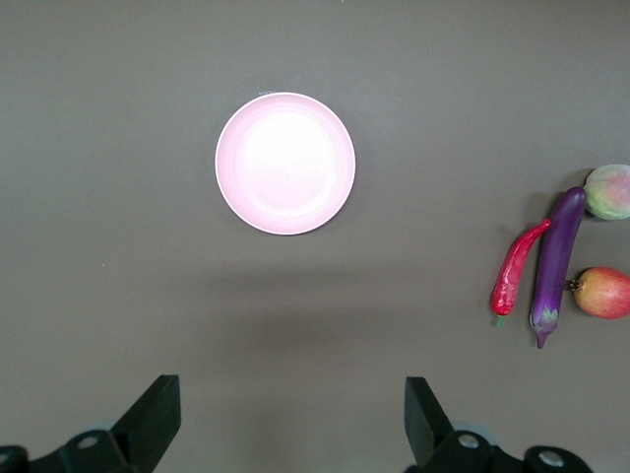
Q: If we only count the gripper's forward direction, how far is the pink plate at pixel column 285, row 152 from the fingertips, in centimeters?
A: 40.9 cm more.
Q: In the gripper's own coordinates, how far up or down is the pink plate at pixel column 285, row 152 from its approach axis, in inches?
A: It's 6.2 in up in the gripper's frame.
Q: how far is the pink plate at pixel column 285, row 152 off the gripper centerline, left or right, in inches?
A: Probably 1.5 in to the left.
